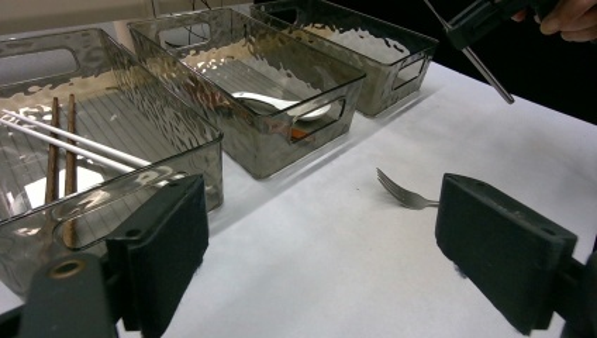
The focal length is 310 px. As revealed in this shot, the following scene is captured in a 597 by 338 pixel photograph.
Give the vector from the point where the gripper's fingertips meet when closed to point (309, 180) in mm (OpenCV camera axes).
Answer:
(1, 4, 200)

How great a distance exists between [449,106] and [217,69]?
36.1 cm

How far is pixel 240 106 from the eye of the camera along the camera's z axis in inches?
10.45

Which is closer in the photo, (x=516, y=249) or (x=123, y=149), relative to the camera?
(x=516, y=249)

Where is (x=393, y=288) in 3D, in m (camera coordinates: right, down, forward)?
(0.074, 0.092, 0.237)

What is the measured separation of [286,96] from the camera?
1.401 ft

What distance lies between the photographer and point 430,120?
1.408 ft

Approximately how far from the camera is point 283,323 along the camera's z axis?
0.209m

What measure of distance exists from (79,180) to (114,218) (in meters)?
0.062

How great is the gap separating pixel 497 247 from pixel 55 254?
0.228 m

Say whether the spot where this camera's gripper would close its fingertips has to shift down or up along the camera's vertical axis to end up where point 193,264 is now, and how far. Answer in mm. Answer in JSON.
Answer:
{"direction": "down", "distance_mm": 20}

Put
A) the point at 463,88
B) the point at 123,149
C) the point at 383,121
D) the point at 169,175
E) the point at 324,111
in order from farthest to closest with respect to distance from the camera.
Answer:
the point at 463,88 → the point at 383,121 → the point at 324,111 → the point at 123,149 → the point at 169,175

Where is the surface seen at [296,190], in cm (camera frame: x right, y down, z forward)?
(-0.2, 2.1, 30.2)

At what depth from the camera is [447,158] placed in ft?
1.211

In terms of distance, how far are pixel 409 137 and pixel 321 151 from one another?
12.6 centimetres

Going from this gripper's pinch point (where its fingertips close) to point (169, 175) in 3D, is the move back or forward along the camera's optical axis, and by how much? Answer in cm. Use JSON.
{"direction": "forward", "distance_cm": 9.7}

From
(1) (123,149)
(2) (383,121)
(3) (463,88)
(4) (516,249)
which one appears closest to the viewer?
(4) (516,249)

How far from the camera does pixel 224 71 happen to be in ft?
1.516

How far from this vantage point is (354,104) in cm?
35.2

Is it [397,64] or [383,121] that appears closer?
[397,64]

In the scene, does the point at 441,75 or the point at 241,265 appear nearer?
the point at 241,265

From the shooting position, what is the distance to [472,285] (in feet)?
0.809

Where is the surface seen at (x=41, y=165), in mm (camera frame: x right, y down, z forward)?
(-240, -4, 284)

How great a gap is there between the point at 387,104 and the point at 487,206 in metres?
0.376

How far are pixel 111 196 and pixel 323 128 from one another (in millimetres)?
211

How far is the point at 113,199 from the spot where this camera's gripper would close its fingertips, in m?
0.148

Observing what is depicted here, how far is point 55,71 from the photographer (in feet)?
1.147
